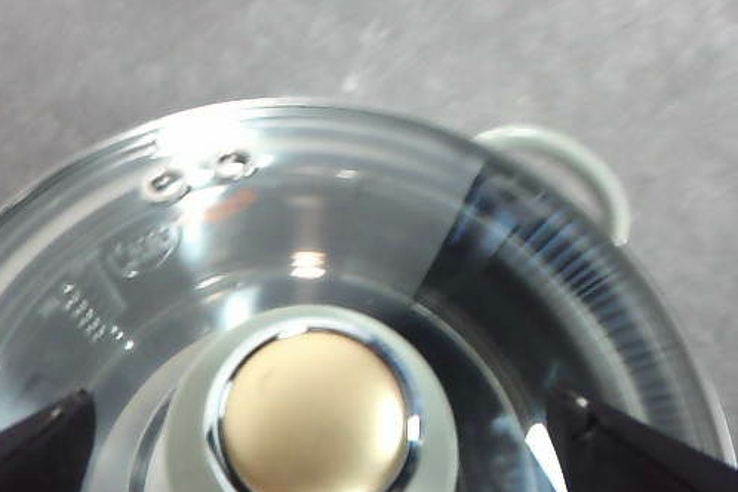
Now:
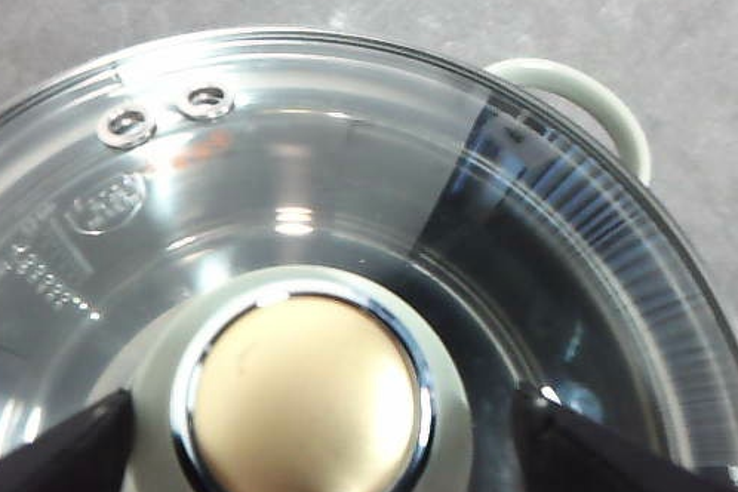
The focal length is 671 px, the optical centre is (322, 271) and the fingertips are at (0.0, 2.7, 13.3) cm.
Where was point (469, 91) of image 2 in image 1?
[467, 155]
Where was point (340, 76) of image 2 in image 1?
[351, 141]
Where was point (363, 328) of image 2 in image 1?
[365, 358]
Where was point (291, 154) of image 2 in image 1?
[307, 208]
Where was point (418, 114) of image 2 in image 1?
[421, 175]
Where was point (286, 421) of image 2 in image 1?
[300, 432]
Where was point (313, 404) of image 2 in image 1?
[322, 418]
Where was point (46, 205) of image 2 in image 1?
[93, 249]
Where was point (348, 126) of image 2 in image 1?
[359, 184]
